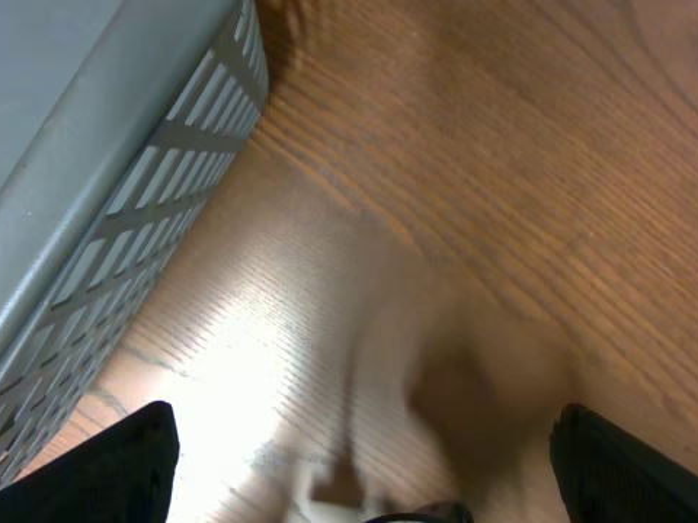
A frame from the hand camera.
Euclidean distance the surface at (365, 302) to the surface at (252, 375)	4.4 inches.
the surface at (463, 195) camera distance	14.5 inches.
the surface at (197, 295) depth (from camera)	15.0 inches.
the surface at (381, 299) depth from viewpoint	15.0 inches.
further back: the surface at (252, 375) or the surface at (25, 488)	The surface at (252, 375).
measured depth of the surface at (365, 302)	15.0 inches.
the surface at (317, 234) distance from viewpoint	14.7 inches.
